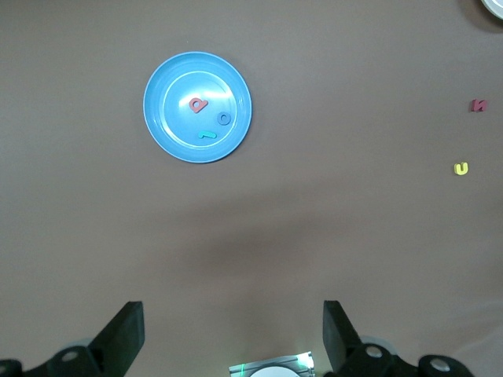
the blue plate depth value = 56.9 centimeters
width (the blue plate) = 19.6 centimeters
